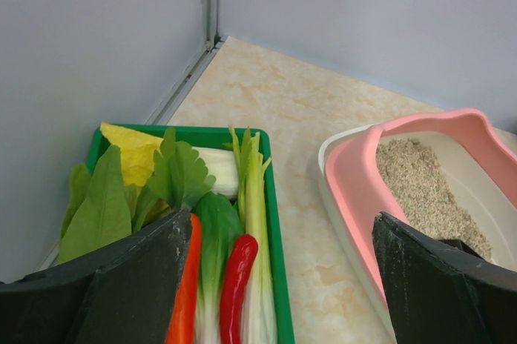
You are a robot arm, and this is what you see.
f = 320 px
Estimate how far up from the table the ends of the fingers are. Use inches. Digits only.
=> 11.8
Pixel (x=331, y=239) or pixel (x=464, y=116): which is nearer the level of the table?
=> pixel (x=331, y=239)
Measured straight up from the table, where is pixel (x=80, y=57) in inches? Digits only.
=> 6.5
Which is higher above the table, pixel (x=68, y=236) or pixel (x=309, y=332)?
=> pixel (x=68, y=236)
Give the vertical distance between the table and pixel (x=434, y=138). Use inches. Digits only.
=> 2.4
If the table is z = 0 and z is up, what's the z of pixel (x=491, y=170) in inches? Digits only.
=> 3.7
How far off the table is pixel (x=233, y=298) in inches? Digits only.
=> 3.0
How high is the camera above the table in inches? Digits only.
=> 17.0
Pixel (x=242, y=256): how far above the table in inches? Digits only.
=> 3.5
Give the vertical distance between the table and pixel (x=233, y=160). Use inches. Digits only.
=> 3.0
